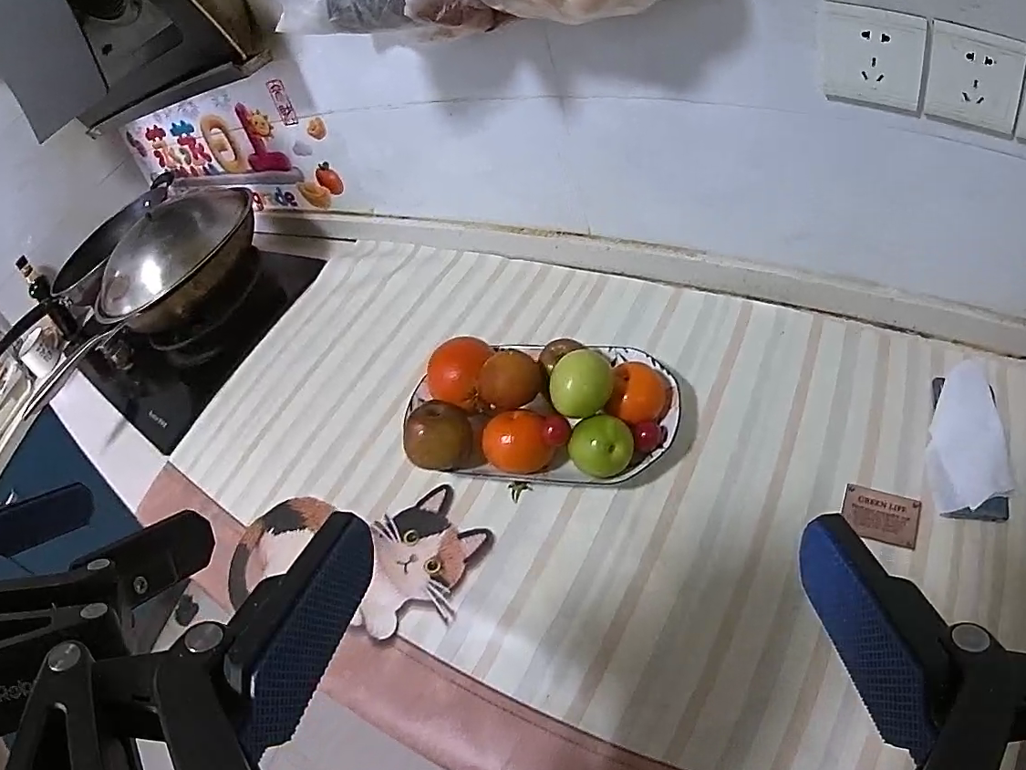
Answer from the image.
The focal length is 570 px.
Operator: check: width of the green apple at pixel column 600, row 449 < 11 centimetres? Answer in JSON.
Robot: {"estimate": true}
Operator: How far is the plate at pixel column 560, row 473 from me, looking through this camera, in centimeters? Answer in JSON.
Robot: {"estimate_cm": 50.1}
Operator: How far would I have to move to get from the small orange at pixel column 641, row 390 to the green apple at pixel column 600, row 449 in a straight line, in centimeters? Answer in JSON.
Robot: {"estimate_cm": 6.9}
